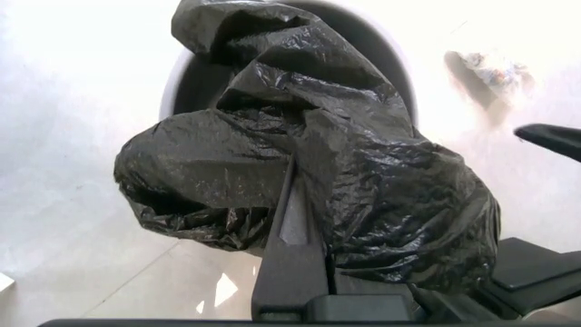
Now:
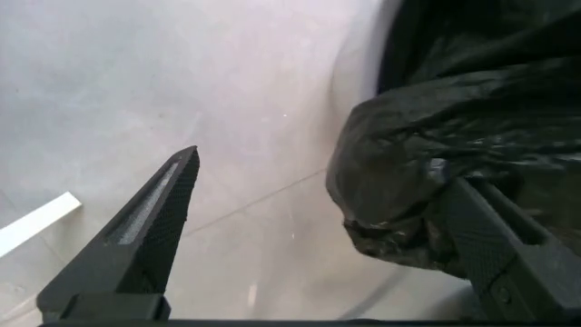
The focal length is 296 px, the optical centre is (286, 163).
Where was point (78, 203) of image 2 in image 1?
[11, 280]
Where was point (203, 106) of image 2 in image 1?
[114, 173]
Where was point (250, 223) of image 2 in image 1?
[176, 263]
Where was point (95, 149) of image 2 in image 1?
[21, 228]
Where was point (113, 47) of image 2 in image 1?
[24, 140]
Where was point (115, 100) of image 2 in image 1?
[34, 182]
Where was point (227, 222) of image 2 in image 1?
[155, 266]
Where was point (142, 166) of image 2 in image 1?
[69, 234]
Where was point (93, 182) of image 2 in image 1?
[23, 258]
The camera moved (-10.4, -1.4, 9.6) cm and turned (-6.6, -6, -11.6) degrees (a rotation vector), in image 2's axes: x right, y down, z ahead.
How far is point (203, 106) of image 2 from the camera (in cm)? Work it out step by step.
In image 1: (114, 173)
Lens distortion: small
With the camera's turn undone = (114, 173) rotated by (6.6, 6, 11.6) degrees = (157, 109)
Parallax in x = 157 - 203 = -46 px
Pixels from centre = 157 - 286 = -129 px
Depth = (focal length * move right - pixels from centre * move ahead) / parallax = (296 * (-10.4) - (-129) * 9.6) / (-46) = (-3078.4 - (-1238.4)) / (-46) = -1840 / (-46) = 40.0 cm
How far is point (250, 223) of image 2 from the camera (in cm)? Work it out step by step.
In image 1: (176, 263)
Lens distortion: small
With the camera's turn undone = (176, 263) rotated by (6.6, 6, 11.6) degrees = (199, 204)
Parallax in x = 199 - 250 = -51 px
Pixels from centre = 199 - 286 = -87 px
Depth = (focal length * move right - pixels from centre * move ahead) / parallax = (296 * (-10.4) - (-87) * 9.6) / (-51) = (-3078.4 - (-835.2)) / (-51) = -2243.2 / (-51) = 44.0 cm
